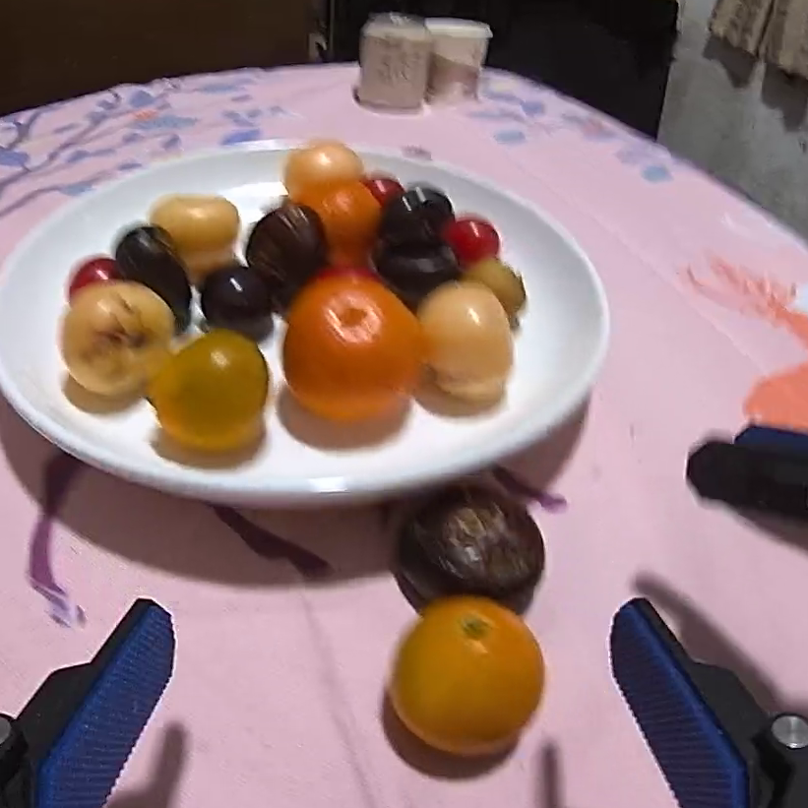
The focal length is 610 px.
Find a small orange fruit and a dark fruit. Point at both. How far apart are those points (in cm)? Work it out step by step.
Small orange fruit: at (347, 209), depth ~ 25.2 cm
Dark fruit: at (238, 302), depth ~ 22.2 cm
Difference across the image ~ 6.3 cm
Depth difference = 25.2 - 22.2 = 3.0 cm
Straight-line distance = sqrt(difference across the image**2 + depth difference**2) = sqrt(6.3**2 + 3.0**2) = 7.0 cm
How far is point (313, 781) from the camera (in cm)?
13.4
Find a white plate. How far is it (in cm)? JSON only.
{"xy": [560, 341], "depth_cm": 23.7}
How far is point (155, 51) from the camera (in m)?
1.032
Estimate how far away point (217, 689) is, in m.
0.148
